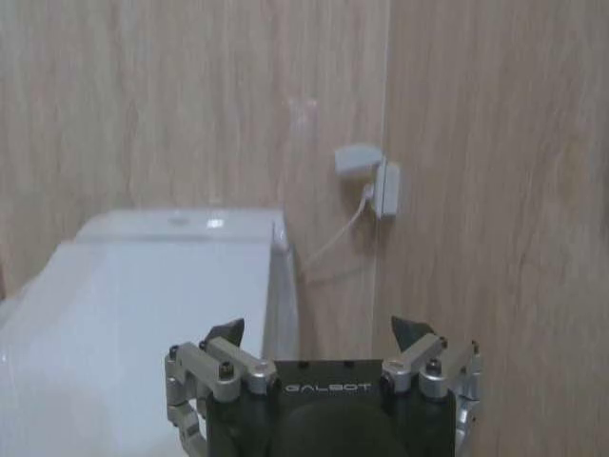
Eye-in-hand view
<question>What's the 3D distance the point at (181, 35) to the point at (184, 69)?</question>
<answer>2.5 in.</answer>
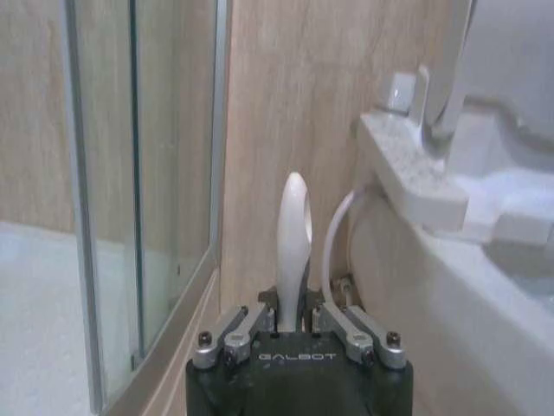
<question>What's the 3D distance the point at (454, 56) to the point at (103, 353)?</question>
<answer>22.4 in.</answer>
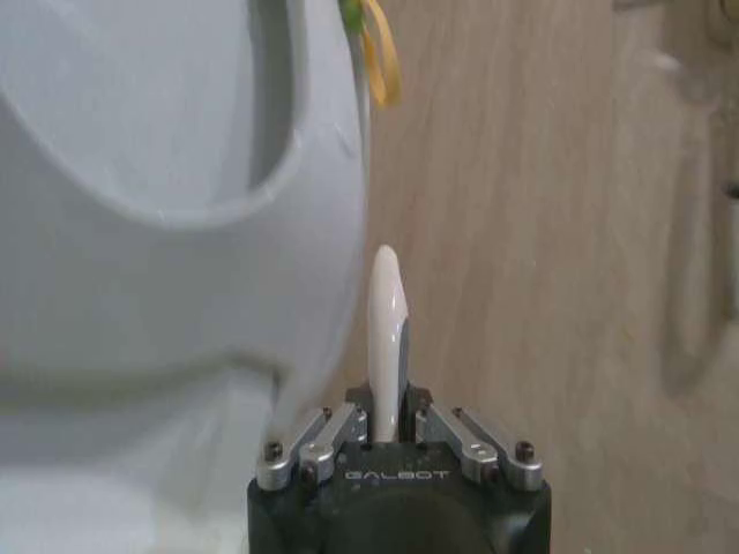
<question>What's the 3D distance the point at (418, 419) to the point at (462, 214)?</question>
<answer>19.9 in.</answer>
